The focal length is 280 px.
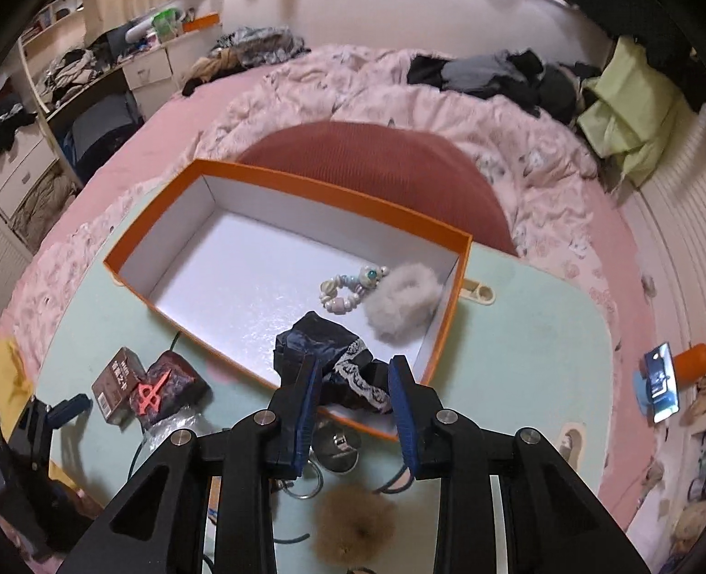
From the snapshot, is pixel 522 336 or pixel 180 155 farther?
pixel 180 155

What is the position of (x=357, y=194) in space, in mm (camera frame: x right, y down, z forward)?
(3, -60, 176)

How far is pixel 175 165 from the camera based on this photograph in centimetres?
50.4

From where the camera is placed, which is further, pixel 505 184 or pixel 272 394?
pixel 505 184

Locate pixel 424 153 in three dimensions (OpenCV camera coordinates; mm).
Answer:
(77, -146, 276)

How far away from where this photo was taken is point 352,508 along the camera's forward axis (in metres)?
0.133

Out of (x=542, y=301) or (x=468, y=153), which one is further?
(x=468, y=153)

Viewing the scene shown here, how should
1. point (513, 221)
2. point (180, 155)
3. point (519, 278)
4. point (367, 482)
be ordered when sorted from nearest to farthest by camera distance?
1. point (367, 482)
2. point (519, 278)
3. point (513, 221)
4. point (180, 155)

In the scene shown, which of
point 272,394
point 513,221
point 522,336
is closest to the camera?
point 272,394

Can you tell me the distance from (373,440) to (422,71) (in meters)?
0.997

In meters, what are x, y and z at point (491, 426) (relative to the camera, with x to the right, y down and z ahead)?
(0.095, 0.095, 0.159)

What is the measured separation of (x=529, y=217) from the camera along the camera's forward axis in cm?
45.0

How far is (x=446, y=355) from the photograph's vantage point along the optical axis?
0.613 ft

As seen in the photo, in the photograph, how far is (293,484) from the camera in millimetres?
140

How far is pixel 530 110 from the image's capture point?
596 millimetres

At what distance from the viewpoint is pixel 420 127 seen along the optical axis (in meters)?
0.481

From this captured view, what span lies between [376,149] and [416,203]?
0.074 meters

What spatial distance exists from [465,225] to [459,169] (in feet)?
0.265

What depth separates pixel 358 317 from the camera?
202mm

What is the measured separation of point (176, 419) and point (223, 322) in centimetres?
8.3

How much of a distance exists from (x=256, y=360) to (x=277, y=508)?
104mm

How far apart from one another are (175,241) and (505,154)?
22.24 inches

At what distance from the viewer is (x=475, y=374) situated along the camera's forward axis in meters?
0.179
